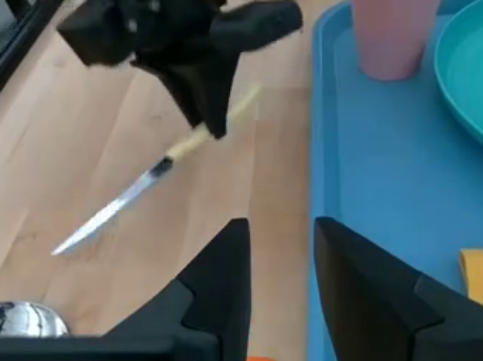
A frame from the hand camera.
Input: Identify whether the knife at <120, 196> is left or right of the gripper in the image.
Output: left
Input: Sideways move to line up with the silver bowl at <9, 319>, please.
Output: left: 16.2 centimeters
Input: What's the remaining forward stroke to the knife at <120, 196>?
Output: roughly 26.1 centimeters
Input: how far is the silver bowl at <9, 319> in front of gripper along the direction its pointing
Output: roughly 15.0 centimeters
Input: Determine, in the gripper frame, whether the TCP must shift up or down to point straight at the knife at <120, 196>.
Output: down
